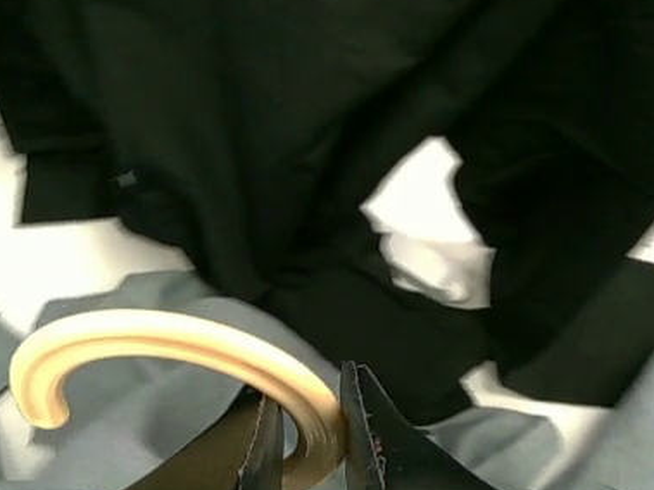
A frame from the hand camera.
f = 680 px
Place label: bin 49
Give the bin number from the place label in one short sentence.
The bin number is 49.
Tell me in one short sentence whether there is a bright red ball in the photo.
No, there is no bright red ball in the photo.
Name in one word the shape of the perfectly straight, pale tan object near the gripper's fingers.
Curved
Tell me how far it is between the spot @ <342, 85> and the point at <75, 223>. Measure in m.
My estimate is 0.337 meters.
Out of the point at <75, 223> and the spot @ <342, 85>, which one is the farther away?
the point at <75, 223>
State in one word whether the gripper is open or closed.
Closed
